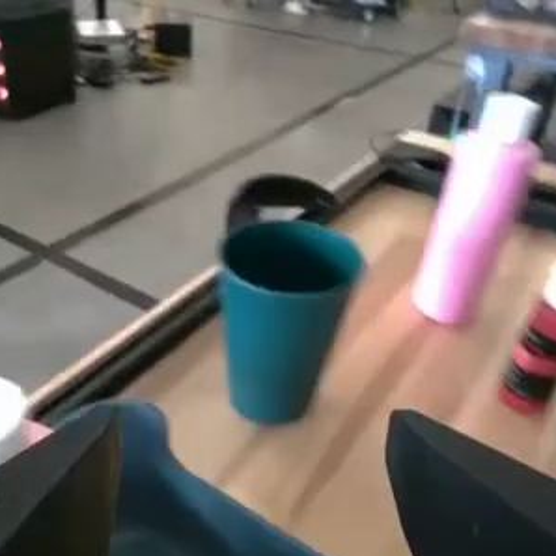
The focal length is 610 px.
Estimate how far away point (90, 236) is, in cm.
235.4
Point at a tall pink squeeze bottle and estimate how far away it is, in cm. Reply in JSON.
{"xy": [495, 152], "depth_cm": 38.9}
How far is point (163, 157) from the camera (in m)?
3.004
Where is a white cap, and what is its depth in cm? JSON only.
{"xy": [508, 111], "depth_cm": 38.3}
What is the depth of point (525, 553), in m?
0.068
